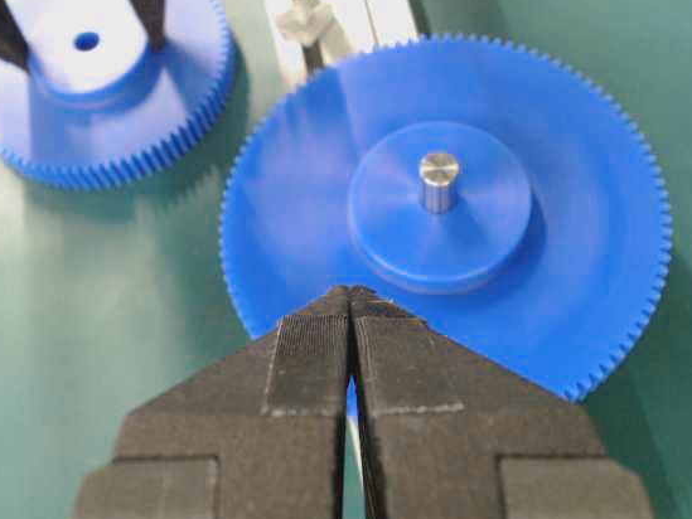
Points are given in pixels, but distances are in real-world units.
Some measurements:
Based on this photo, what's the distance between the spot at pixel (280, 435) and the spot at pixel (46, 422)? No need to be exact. 24 cm
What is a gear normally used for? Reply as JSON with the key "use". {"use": "passing on turning motion and changing speed or force in a machine"}
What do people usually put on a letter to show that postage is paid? A stamp
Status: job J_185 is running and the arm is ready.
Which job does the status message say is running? J_185
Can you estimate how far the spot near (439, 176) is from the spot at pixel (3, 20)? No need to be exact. 19 cm
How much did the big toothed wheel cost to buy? The photo can't show what it cost, so I can't tell.
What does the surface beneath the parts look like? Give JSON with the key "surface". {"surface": "a smooth, dark green surface"}
